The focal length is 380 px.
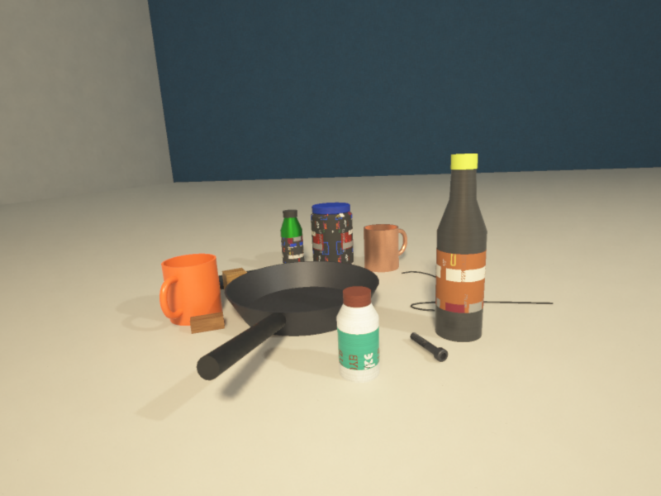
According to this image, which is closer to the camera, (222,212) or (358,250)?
(358,250)

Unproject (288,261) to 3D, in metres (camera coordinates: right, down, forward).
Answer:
(-0.086, 0.028, 0.790)

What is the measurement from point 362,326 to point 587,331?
1.051ft

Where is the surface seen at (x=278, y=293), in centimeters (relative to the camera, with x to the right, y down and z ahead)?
(-9.3, 8.0, 67.8)

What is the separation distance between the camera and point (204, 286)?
56.9 cm

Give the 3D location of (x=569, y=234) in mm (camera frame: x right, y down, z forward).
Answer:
(641, -37, 1026)

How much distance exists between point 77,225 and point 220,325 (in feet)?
4.54

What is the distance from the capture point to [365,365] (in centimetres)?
40.5

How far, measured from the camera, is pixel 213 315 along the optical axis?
0.56 meters

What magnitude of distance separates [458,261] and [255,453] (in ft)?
0.99

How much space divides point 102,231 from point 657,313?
5.204 feet

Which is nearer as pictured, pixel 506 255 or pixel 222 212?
pixel 506 255

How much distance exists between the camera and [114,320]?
0.60 m

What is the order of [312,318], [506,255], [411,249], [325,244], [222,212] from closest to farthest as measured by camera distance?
[312,318] < [325,244] < [506,255] < [411,249] < [222,212]

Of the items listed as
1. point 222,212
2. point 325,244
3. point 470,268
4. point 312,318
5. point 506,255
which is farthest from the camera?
point 222,212

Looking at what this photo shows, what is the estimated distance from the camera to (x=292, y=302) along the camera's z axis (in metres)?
0.63

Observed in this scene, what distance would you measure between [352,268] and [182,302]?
286 mm

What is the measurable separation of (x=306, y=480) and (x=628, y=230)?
1.14 metres

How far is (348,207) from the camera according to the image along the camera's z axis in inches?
30.62

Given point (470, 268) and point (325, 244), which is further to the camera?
point (325, 244)

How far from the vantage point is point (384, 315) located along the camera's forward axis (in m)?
0.57

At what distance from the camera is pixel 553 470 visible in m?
0.29

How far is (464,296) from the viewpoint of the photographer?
1.539 feet
